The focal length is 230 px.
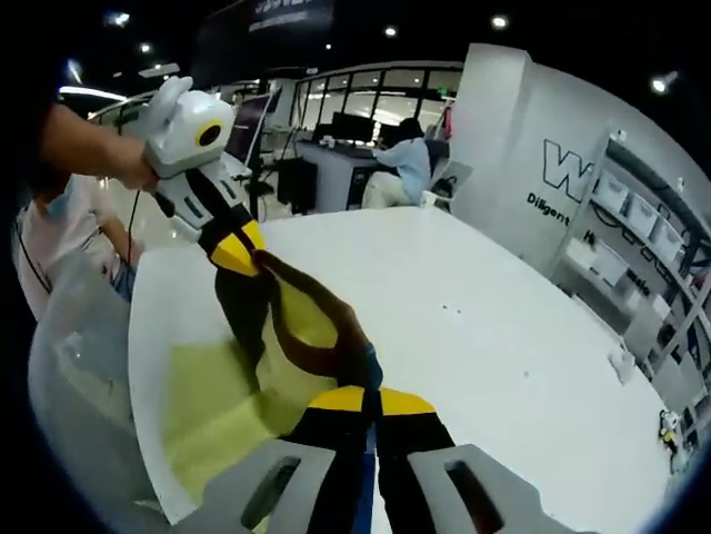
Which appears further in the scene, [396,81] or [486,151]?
[396,81]

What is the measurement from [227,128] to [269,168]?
13.868ft

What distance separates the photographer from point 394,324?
408 millimetres

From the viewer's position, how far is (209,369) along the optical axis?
252 millimetres

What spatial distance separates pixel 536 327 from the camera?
0.49 m

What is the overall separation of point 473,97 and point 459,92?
0.605ft

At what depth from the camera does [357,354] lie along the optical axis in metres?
0.12

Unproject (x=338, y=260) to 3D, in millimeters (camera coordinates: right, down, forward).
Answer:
(-69, -39, 532)

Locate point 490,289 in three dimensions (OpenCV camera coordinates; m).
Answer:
(0.328, 0.032, 0.576)

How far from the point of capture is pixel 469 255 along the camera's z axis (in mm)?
722

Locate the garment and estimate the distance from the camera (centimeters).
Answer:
(306, 323), 15.1 centimeters

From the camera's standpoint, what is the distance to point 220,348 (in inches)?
11.21

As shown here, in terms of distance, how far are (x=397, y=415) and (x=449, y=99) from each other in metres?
3.86

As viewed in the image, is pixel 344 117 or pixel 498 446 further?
pixel 344 117

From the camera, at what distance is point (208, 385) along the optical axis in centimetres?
23.4

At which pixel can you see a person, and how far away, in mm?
(409, 151), 1854 mm

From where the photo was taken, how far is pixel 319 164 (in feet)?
7.53

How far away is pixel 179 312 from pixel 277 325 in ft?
0.96

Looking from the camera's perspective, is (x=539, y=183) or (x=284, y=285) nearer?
(x=284, y=285)
